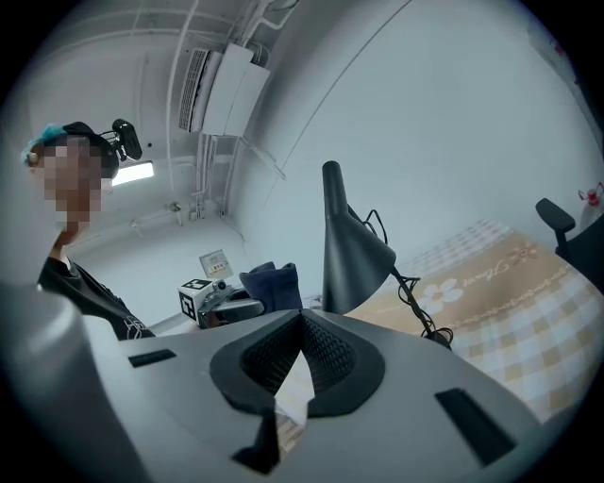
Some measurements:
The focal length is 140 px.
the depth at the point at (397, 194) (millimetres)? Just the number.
821
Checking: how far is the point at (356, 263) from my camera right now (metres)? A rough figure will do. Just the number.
0.18
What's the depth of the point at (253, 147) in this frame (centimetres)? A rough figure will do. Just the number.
165
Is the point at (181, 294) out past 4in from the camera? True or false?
true
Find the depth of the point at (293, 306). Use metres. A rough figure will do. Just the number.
0.23
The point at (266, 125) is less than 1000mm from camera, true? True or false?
false
